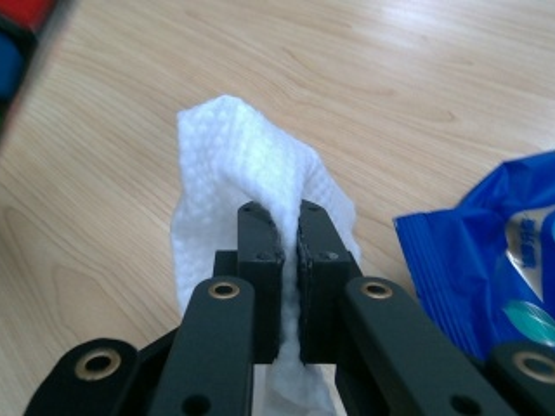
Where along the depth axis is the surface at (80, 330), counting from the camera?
I'd estimate 16.1 centimeters.
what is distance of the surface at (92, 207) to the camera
Close to 20.5 centimeters.
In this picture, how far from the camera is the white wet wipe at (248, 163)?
It's about 9.7 centimeters away.
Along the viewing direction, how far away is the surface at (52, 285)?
17.5 centimeters from the camera.
